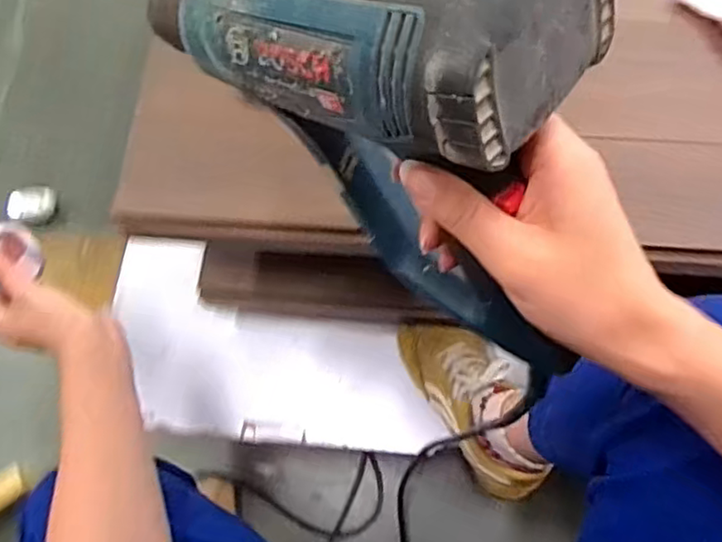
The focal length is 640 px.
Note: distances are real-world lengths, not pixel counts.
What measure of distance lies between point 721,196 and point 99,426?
66.6 cm

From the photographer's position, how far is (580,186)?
24.0 centimetres

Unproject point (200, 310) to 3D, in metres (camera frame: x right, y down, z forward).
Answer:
(-0.211, 0.052, 0.861)

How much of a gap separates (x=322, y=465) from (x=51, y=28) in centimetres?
109.1

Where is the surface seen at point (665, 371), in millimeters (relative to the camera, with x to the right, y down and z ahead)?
(122, 40, 253)

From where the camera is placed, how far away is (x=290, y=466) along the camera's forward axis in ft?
3.195

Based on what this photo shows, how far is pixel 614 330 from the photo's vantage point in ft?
0.814

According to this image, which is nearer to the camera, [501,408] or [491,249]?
[491,249]

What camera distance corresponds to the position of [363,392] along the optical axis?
81.0cm

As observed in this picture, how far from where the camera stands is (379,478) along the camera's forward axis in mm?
934

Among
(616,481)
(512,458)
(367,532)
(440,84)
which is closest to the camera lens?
(440,84)

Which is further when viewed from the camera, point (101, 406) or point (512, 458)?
point (512, 458)

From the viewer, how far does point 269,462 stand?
0.972m

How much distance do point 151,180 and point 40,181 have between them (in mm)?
527

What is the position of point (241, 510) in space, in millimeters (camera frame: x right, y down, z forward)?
(-177, 356, 974)

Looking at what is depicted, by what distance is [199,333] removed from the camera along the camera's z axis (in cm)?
86.3

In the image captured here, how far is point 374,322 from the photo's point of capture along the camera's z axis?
0.798m

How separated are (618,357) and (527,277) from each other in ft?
0.165

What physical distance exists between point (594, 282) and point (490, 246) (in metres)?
0.042

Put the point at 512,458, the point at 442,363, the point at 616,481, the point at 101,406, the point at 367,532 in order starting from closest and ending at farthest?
the point at 616,481 < the point at 101,406 < the point at 512,458 < the point at 442,363 < the point at 367,532

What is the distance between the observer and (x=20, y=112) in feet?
4.392

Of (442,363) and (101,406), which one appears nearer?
(101,406)

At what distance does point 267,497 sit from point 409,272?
74.2 cm
